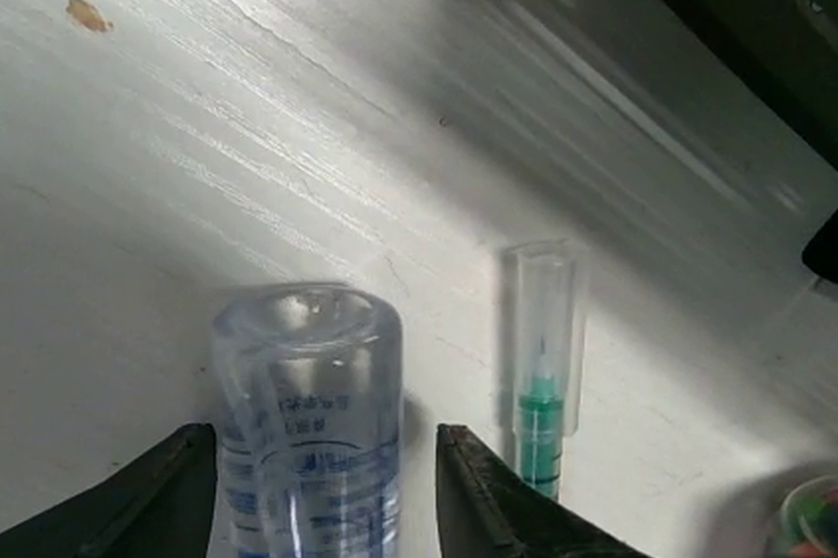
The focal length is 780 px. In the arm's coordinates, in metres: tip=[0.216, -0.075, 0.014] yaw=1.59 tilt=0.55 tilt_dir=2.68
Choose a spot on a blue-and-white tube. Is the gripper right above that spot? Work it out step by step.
Blue-and-white tube: pixel (308, 507)
Going straight down, the gripper lands at: (321, 440)
Error right in the image ≈ -0.006 m
Error up in the image ≈ -0.005 m
Image right, in the arm's axes = (cos(yaw), sin(yaw)) = (cos(1.59), sin(1.59)) = (-0.019, 1.000)
Image up, in the arm's axes = (-sin(yaw), cos(yaw)) = (-1.000, -0.019)
Move = error right · image right + error up · image up = -0.006 · (-0.019, 1.000) + (-0.005) · (-1.000, -0.019) = (0.005, -0.006) m
New position = tip + move = (0.216, -0.075) + (0.005, -0.006) = (0.221, -0.081) m
Length of the move = √(0.005² + (-0.006)²) = 0.008 m
Lined up (within 0.02 m)? 0.008 < 0.02, so yes
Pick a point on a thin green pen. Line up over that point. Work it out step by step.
Thin green pen: pixel (539, 404)
Going straight down, the gripper lands at: (321, 440)
Error right in the image ≈ 0.044 m
Error up in the image ≈ 0.003 m
Image right, in the arm's axes = (cos(yaw), sin(yaw)) = (cos(1.59), sin(1.59)) = (-0.019, 1.000)
Image up, in the arm's axes = (-sin(yaw), cos(yaw)) = (-1.000, -0.019)
Move = error right · image right + error up · image up = 0.044 · (-0.019, 1.000) + 0.003 · (-1.000, -0.019) = (-0.004, 0.044) m
New position = tip + move = (0.216, -0.075) + (-0.004, 0.044) = (0.212, -0.031) m
Length of the move = √((-0.004)² + 0.044²) = 0.044 m
Lined up before moving (within 0.02 m)? 0.044 ≥ 0.02, so no
